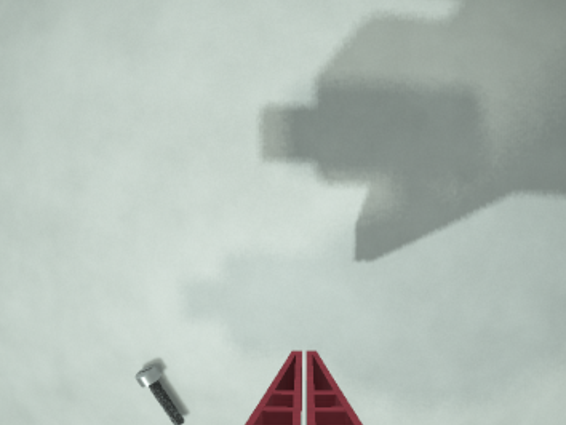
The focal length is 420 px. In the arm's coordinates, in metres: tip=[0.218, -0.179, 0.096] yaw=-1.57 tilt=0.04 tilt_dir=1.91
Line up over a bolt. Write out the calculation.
Bolt: pixel (151, 379)
Going straight down, the gripper lands at: (310, 294)
Error right in the image ≈ -0.069 m
Error up in the image ≈ -0.040 m
Image right, in the arm's axes = (cos(yaw), sin(yaw)) = (cos(-1.57), sin(-1.57)) = (0.001, -1.000)
Image up, in the arm's axes = (-sin(yaw), cos(yaw)) = (1.000, 0.001)
Move = error right · image right + error up · image up = -0.069 · (0.001, -1.000) + (-0.040) · (1.000, 0.001) = (-0.040, 0.069) m
New position = tip + move = (0.218, -0.179) + (-0.040, 0.069) = (0.178, -0.110) m
Distance to move = √((-0.040)² + 0.069²) = 0.080 m
Already lined up (within 0.02 m)? 0.080 ≥ 0.02, so no
